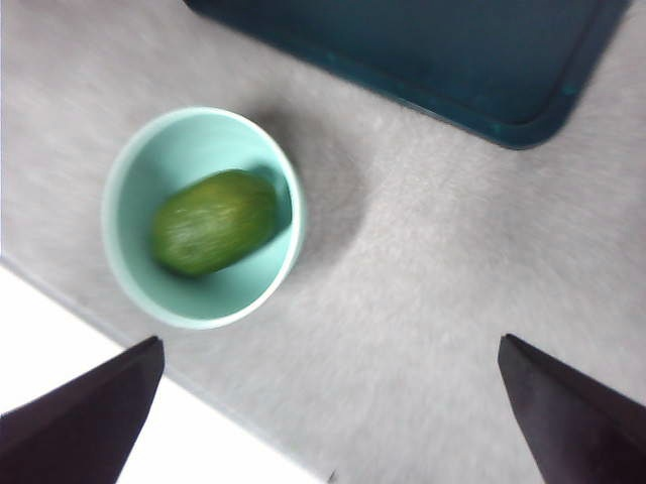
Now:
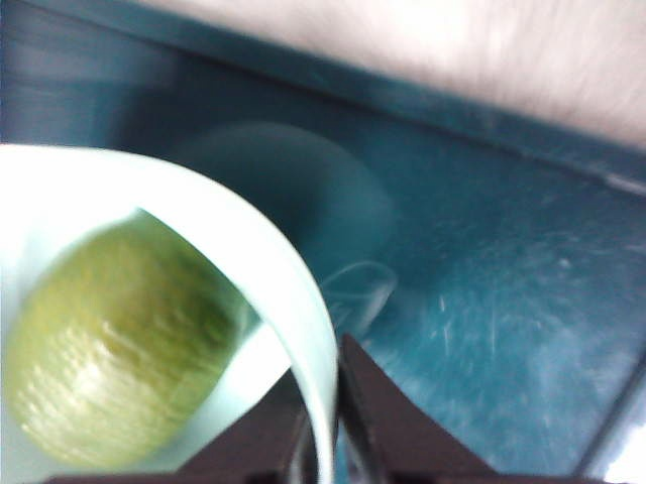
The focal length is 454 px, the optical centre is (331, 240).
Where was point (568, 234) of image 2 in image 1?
out of view
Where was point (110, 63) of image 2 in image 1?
out of view
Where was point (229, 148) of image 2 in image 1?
out of view
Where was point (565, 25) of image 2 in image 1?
out of view
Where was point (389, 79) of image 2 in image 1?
out of view
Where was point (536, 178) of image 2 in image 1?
out of view
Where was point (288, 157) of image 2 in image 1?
out of view
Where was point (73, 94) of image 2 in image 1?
out of view
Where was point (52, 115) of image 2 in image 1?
out of view
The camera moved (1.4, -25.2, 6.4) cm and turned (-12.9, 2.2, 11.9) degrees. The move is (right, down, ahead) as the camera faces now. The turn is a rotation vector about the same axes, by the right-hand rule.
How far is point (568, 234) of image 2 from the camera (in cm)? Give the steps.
Match in image 1: out of view, so can't triangulate
Depth ≈ 13.5 cm
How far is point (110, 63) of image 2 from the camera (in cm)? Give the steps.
Match in image 1: out of view, so can't triangulate
Depth ≈ 15.3 cm
